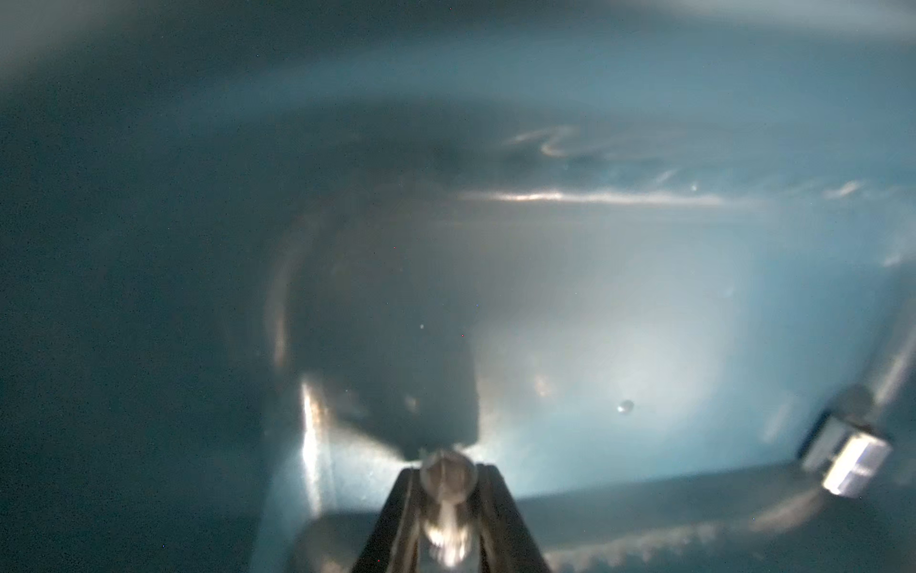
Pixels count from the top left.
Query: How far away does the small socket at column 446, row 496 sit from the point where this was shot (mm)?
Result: Around 82 millimeters.
